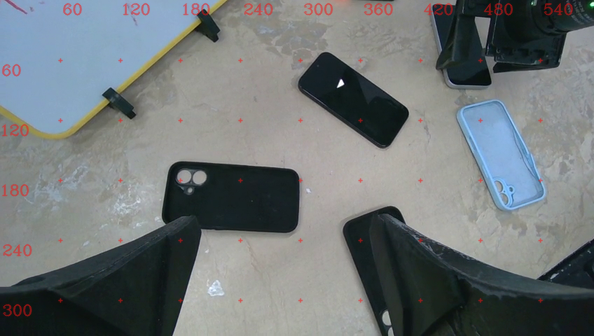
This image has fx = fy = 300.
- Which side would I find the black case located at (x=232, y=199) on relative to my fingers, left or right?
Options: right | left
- left
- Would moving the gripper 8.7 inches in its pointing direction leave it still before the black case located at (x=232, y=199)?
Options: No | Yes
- No
